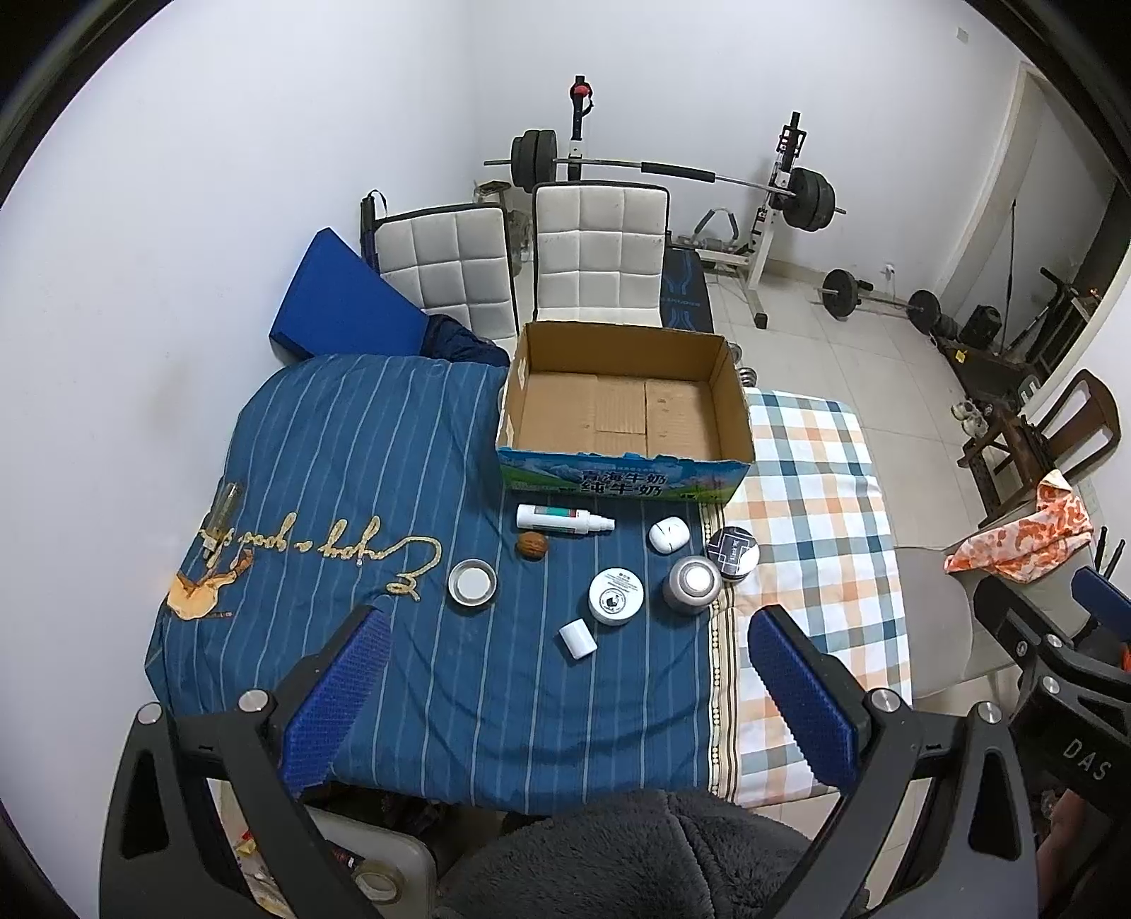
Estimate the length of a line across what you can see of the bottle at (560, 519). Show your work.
Physical size ~ 13.5 cm
Edges: (516, 516), (614, 524)
Size in the image = sqrt((614 - 516)**2 + (524 - 516)**2) = 98 px
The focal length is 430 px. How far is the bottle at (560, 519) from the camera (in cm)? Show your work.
Depth = focal length * physical size / size in the image = 430 * 13.5 / 98 = 59.2 cm
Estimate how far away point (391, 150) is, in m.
0.93
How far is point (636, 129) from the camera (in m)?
1.57
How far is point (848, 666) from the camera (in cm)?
48.2
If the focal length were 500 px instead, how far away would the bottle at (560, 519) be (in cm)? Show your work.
Depth = focal length * physical size / size in the image = 500 * 13.5 / 98 = 68.9 cm
